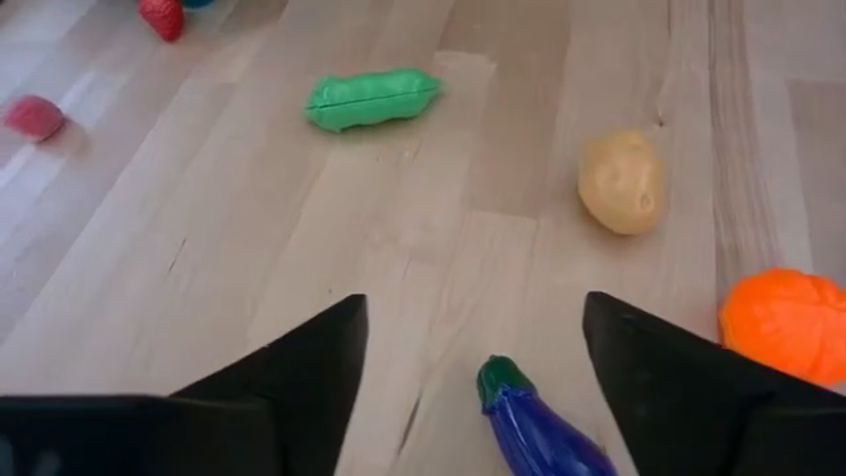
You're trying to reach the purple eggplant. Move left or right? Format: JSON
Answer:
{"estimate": "right"}
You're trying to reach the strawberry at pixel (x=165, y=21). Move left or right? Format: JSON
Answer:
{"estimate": "left"}
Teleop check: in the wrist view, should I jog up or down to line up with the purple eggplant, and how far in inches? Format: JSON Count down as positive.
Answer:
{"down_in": 2.8}
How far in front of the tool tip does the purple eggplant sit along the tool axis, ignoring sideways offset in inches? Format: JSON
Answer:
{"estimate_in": 1.1}
